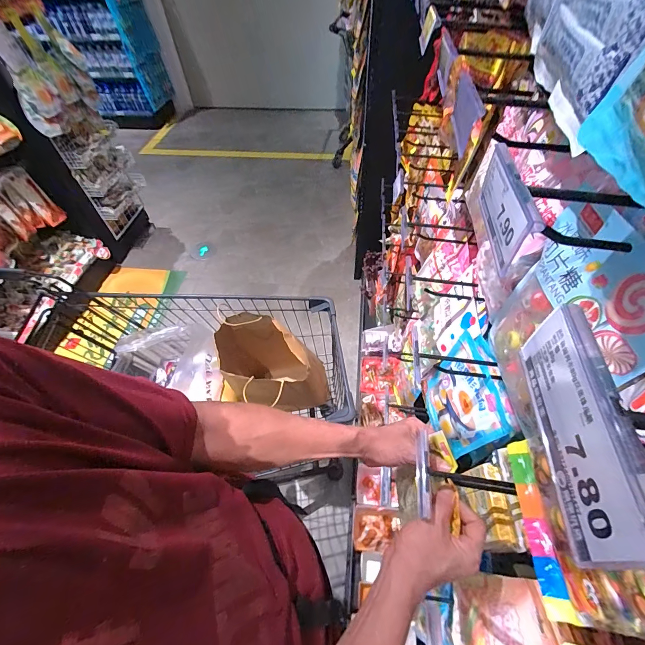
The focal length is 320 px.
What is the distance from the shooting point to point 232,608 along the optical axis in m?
0.28

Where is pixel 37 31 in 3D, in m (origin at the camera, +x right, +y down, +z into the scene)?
(-1.309, -1.338, 1.459)

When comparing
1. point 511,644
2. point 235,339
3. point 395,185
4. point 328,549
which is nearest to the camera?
point 511,644

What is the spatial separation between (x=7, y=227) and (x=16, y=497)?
6.690 ft

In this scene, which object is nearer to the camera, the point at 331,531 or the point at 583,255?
the point at 583,255

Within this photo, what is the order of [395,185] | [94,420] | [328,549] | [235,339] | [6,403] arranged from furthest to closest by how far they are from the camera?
[328,549] → [235,339] → [395,185] → [94,420] → [6,403]

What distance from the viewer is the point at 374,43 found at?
107.8 cm

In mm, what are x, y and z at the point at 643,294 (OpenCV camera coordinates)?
(231, -20, 229)

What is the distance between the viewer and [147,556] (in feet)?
0.75

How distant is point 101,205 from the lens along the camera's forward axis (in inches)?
72.95

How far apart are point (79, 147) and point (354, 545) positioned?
222.8 cm

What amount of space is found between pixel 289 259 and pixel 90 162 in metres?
1.19

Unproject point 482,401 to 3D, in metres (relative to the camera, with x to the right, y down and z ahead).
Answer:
(0.264, 0.131, 0.524)

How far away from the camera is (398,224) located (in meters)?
1.34

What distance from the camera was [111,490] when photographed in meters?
0.23

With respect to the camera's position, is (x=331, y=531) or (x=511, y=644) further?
(x=331, y=531)

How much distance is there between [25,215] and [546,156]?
2.18m

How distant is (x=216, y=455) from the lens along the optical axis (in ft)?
1.29

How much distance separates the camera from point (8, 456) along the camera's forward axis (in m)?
0.19

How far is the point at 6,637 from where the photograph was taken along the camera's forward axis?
151 millimetres

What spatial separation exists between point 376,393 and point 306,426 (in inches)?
34.03

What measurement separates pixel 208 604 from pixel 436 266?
75.4cm
